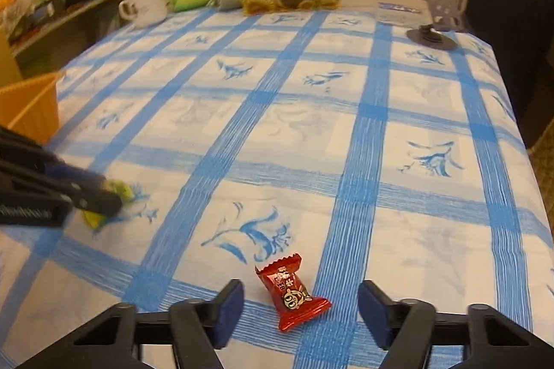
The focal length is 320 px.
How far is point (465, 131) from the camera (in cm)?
27.7
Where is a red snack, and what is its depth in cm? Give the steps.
Pixel: (295, 305)
Endpoints: (281, 258), (307, 320)
Apparent span = √((307 - 281)² + (320 - 258)²) = 67 px
True span ≈ 3.7 cm
Depth = focal length × true span / apparent span = 320 × 3.7 / 67 = 17.7 cm
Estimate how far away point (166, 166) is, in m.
0.26
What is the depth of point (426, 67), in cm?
36.4
